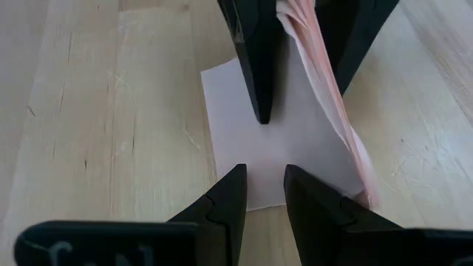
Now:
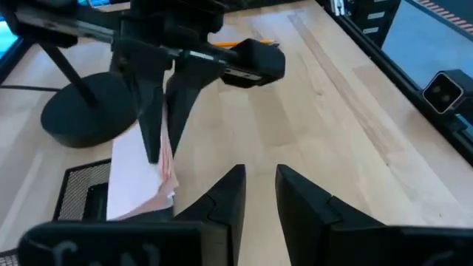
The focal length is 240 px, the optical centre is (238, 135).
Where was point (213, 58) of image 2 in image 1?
moved
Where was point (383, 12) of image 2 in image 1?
out of view
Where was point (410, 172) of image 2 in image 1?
out of view
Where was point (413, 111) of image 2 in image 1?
out of view
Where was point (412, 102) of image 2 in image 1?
out of view
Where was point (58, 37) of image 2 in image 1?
moved
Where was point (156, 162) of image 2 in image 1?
moved
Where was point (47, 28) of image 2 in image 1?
moved
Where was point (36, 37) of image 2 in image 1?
moved
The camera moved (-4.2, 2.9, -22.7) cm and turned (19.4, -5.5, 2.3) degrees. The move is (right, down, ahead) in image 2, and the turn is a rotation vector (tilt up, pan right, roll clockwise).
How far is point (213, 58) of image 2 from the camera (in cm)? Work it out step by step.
Match in image 1: it moved, so can't triangulate
Estimated depth: about 17.4 cm
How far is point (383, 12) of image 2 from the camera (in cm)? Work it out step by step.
Match in image 1: out of view, so can't triangulate
Estimated depth: about 64.3 cm
